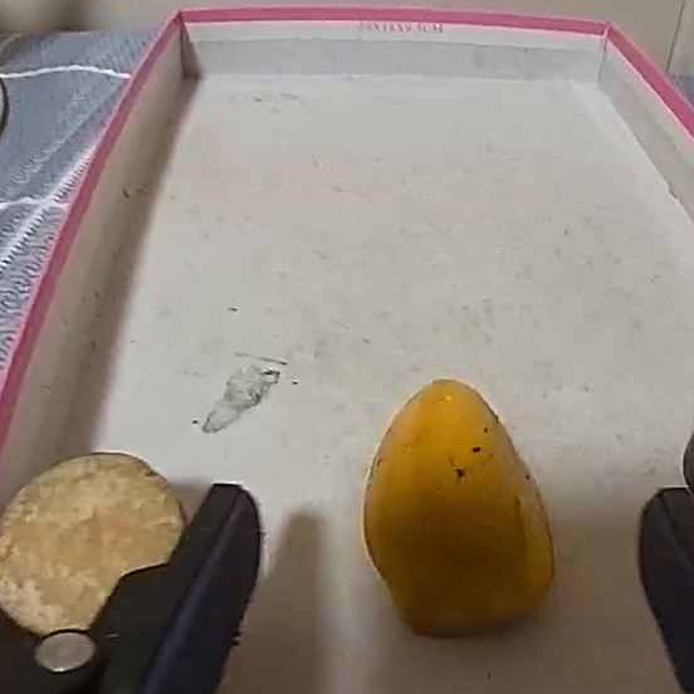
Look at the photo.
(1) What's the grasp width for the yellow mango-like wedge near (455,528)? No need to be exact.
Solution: about 31 mm
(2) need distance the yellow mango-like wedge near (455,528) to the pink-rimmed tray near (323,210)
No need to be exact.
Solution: about 133 mm
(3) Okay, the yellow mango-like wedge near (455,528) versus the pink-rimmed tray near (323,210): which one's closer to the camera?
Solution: the yellow mango-like wedge
